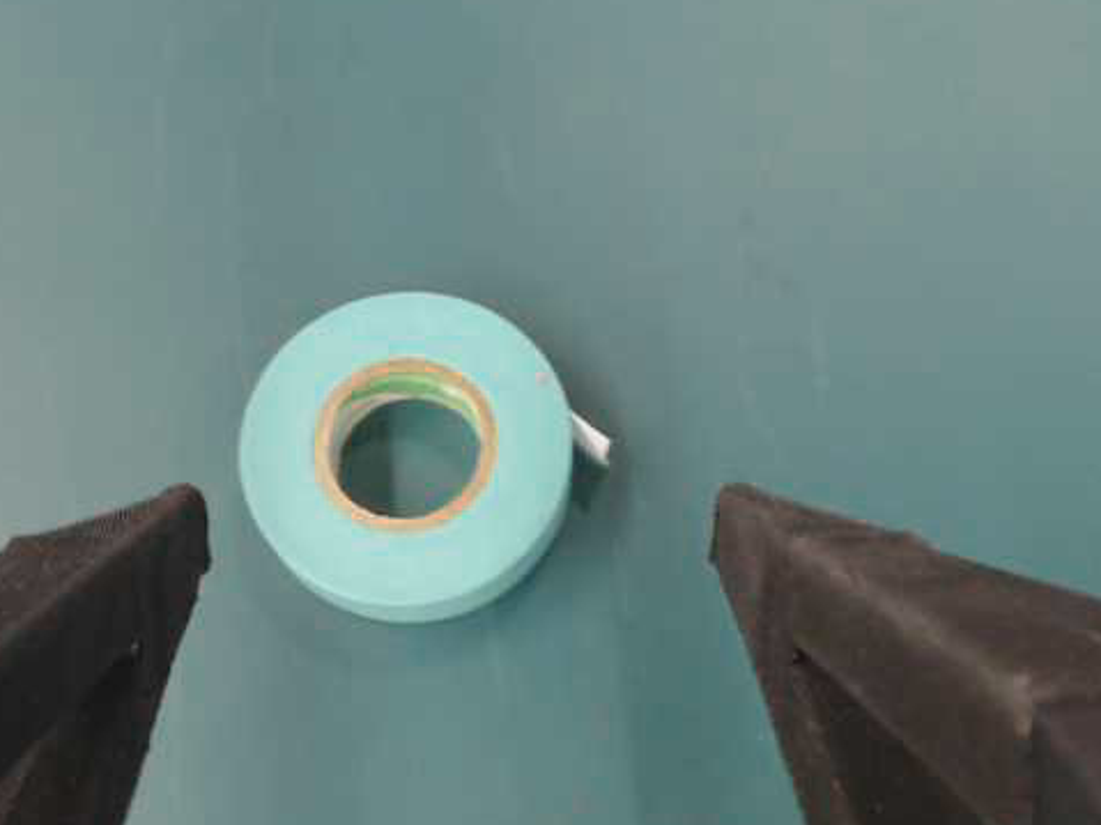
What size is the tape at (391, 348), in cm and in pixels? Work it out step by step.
Physical span ~ 5.3 cm
Edge pixels: (239, 442), (569, 472)
Span in the image = sqrt((569 - 239)**2 + (472 - 442)**2) = 331 px
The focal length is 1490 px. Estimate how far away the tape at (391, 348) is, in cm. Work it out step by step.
Depth = focal length * physical span / span in the image = 1490 * 5.3 / 331 = 23.9 cm
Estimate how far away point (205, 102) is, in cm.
27.6
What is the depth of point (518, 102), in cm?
27.0
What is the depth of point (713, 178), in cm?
26.0
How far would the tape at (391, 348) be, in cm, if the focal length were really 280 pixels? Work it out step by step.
Depth = focal length * physical span / span in the image = 280 * 5.3 / 331 = 4.5 cm
